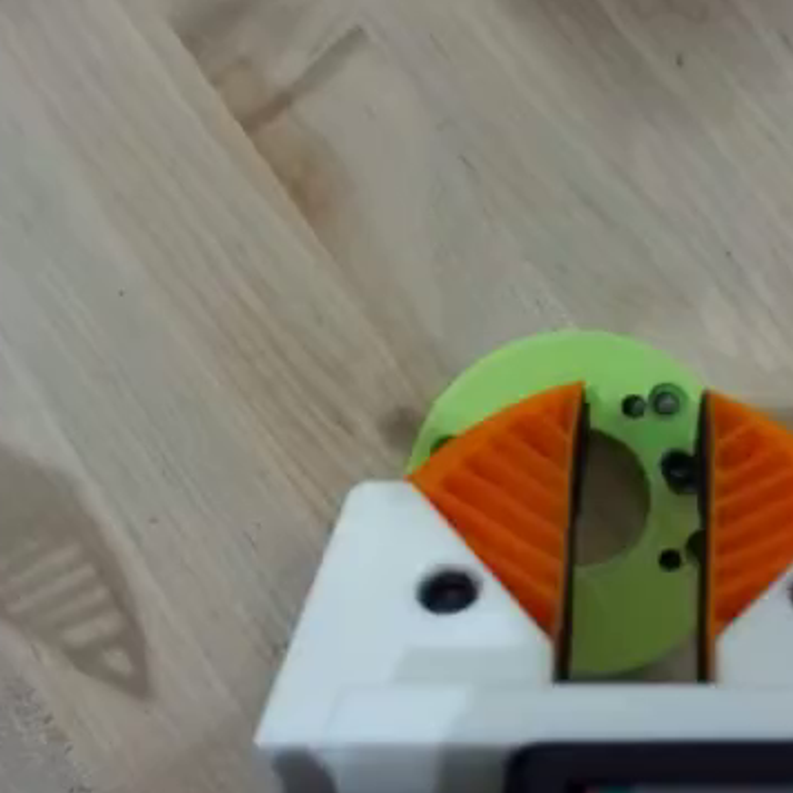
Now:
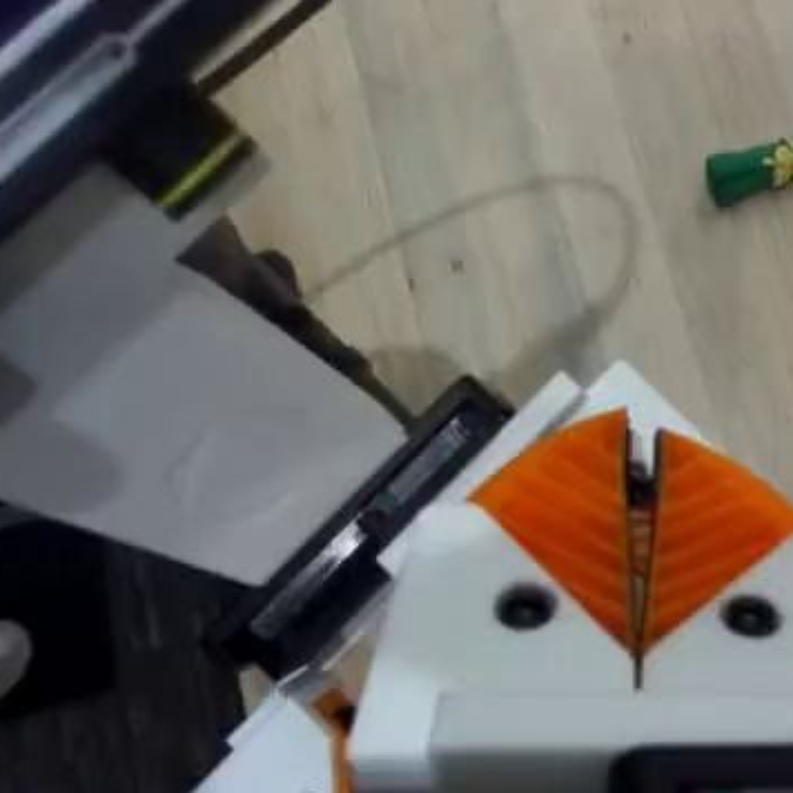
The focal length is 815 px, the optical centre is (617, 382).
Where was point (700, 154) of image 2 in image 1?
out of view
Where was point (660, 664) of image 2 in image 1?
on the gripper
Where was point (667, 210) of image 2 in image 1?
out of view
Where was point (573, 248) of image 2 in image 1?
out of view
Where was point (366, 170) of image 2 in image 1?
out of view
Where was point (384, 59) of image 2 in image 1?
out of view
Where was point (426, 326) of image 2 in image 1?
out of view
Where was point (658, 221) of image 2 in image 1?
out of view
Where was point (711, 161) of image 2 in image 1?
out of view
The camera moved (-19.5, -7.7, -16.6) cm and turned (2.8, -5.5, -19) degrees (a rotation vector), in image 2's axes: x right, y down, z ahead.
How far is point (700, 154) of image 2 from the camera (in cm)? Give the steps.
Match in image 1: out of view, so can't triangulate
Estimated depth ≈ 44.8 cm
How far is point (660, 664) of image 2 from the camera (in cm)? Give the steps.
Match in image 1: it moves with the camera, so can't triangulate
Estimated depth ≈ 11.8 cm
